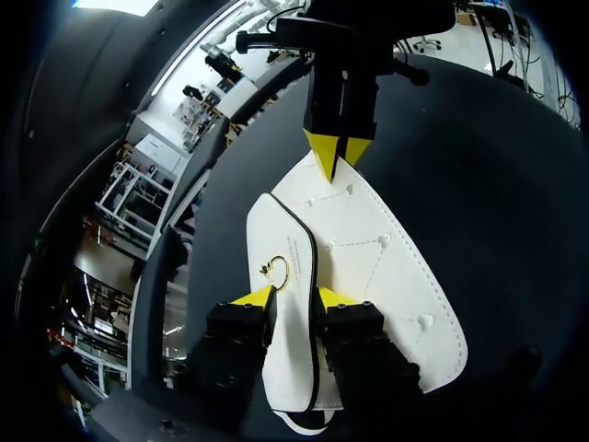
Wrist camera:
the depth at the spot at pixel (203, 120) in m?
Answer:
4.59 m.
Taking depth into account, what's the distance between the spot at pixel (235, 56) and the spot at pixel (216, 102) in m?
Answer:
1.37 m.
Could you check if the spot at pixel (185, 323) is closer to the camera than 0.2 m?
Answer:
No.
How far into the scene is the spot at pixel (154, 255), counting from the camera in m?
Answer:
1.01 m.
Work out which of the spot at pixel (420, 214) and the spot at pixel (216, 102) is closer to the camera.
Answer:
The spot at pixel (420, 214).
